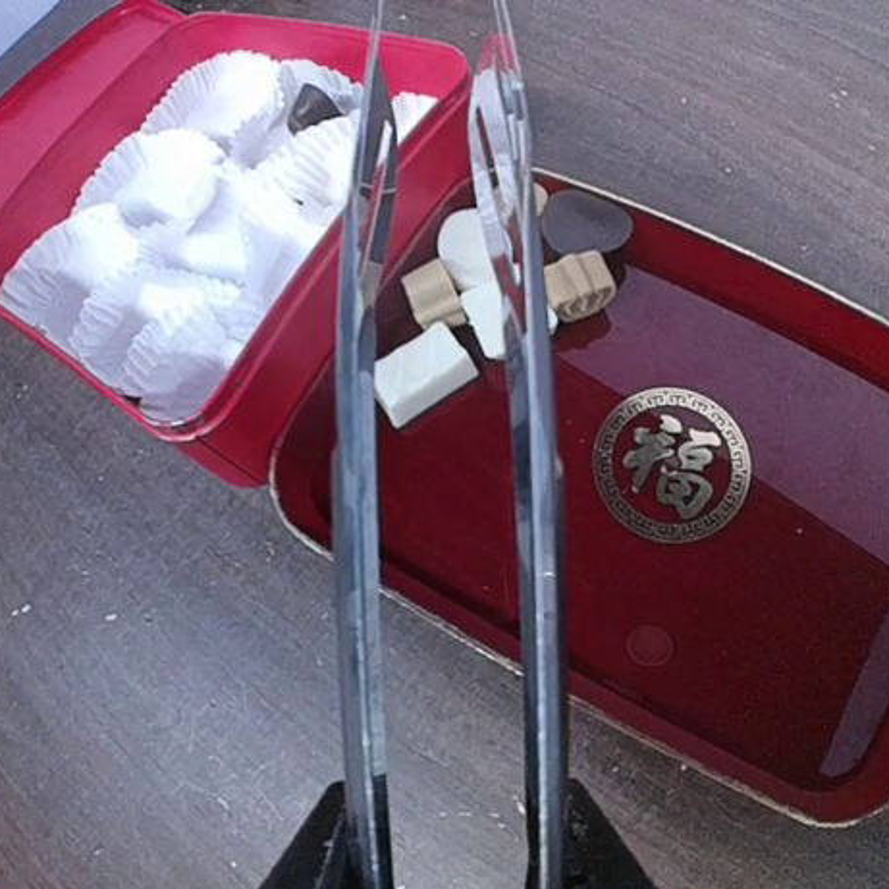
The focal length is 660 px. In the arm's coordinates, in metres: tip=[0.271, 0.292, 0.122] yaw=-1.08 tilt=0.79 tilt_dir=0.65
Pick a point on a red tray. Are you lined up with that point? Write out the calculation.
Red tray: pixel (780, 646)
Spot straight below the gripper: (510, 750)
Error right in the image ≈ 0.090 m
Error up in the image ≈ 0.027 m
Image right, in the arm's axes = (cos(yaw), sin(yaw)) = (cos(-1.08), sin(-1.08)) = (0.471, -0.882)
Image up, in the arm's axes = (-sin(yaw), cos(yaw)) = (0.882, 0.471)
Move = error right × image right + error up × image up = 0.090 × (0.471, -0.882) + 0.027 × (0.882, 0.471) = (0.066, -0.067) m
Target = tip + move = (0.271, 0.292) + (0.066, -0.067) = (0.337, 0.225) m
Length of the move = √(0.066² + (-0.067)²) = 0.094 m
Lined up (within 0.02 m)? 0.094 ≥ 0.02, so no
